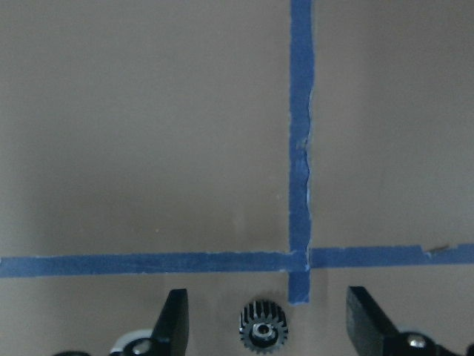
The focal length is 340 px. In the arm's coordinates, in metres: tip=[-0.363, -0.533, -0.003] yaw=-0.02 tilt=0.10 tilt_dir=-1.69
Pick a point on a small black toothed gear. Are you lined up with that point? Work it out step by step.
Small black toothed gear: at (264, 326)
Spot straight below the gripper: (265, 302)
Gap right in the picture ≈ -0.001 m
Gap up in the picture ≈ -0.013 m
Picture right, in the arm's axes = (cos(yaw), sin(yaw)) = (cos(-0.02), sin(-0.02)) = (1.000, -0.020)
Picture up, in the arm's axes = (-sin(yaw), cos(yaw)) = (0.020, 1.000)
Move = gap right × picture right + gap up × picture up = -0.001 × (1.000, -0.020) + (-0.013) × (0.020, 1.000) = (-0.001, -0.013) m
New position = tip + move = (-0.363, -0.533) + (-0.001, -0.013) = (-0.364, -0.546) m
Distance to move = √((-0.001)² + (-0.013)²) = 0.013 m
Lined up (within 0.02 m)? 0.013 < 0.02, so yes
